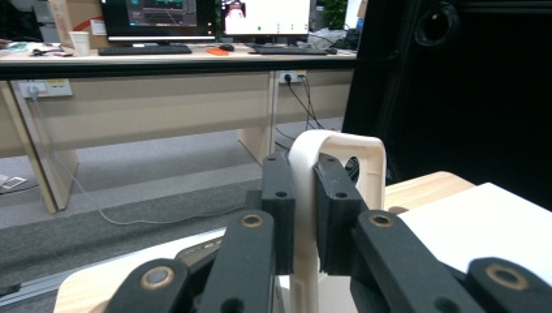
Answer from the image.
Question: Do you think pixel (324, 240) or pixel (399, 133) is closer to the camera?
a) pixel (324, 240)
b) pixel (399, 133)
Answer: a)

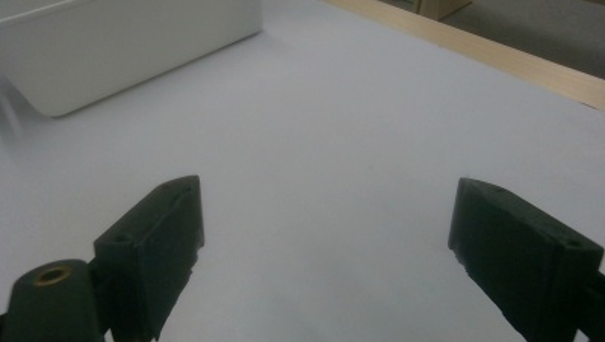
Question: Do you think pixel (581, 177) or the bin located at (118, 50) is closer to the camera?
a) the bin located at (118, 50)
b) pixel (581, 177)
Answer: b)

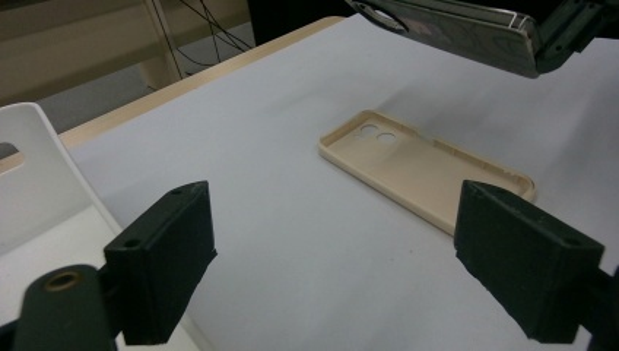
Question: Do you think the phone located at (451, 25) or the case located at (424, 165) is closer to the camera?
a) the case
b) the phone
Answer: b)

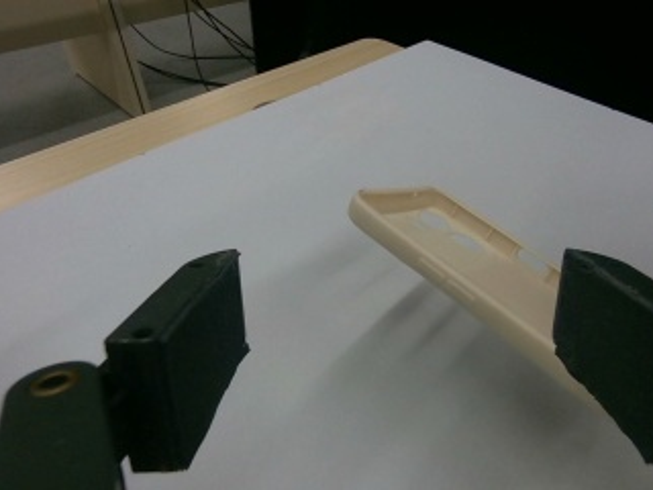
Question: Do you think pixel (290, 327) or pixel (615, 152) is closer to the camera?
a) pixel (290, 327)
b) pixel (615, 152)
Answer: a)

